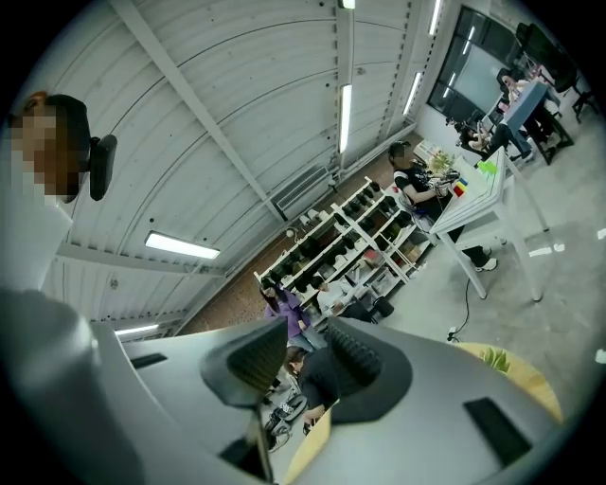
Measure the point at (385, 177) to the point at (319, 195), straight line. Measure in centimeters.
Somewhere around 185.3 cm.
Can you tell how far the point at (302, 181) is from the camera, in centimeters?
Roughly 265.2 cm from the viewpoint.
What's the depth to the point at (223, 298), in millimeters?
The depth is 3255 mm.
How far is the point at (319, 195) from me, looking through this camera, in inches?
130.9 in or so.
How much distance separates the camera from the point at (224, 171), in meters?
It's roughly 1.631 m from the lens.
